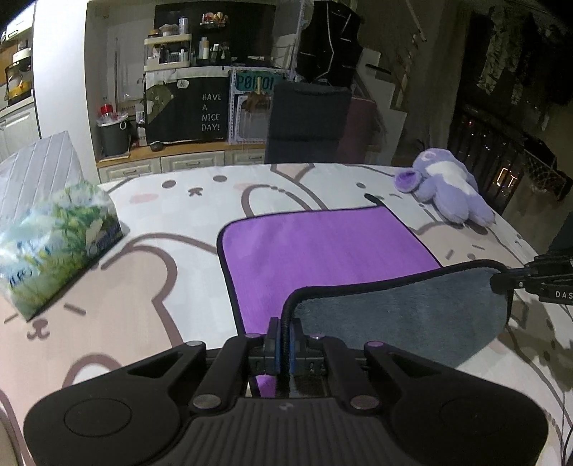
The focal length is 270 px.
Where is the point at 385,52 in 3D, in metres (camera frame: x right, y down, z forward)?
(0.817, -1.712, 1.574)

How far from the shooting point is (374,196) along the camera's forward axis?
1.508 ft

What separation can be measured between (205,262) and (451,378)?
27.4cm

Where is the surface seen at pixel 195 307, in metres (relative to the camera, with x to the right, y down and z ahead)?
(-0.089, 0.045, 0.250)

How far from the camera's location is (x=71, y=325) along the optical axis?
20.4 cm

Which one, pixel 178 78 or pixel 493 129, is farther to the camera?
pixel 493 129

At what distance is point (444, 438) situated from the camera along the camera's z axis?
0.04 metres

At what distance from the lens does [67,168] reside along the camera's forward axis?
0.725 feet

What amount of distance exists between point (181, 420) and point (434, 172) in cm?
60.2

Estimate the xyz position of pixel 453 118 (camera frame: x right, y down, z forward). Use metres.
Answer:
(1.902, -1.625, 2.266)

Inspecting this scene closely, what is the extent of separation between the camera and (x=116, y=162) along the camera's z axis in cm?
157.0

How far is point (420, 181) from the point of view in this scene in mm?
503

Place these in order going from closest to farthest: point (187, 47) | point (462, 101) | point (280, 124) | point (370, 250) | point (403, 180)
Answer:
1. point (370, 250)
2. point (403, 180)
3. point (280, 124)
4. point (187, 47)
5. point (462, 101)

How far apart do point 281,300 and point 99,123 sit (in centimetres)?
203.5

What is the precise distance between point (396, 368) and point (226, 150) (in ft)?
6.64

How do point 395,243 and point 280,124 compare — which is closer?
point 395,243

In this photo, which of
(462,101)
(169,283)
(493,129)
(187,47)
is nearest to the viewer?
(169,283)

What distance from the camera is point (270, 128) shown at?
101.4 centimetres

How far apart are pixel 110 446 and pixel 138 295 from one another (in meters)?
0.24

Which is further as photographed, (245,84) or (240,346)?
(245,84)

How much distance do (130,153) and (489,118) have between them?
3.35 m

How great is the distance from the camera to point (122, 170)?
1.63 meters

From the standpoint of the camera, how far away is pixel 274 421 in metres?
0.05
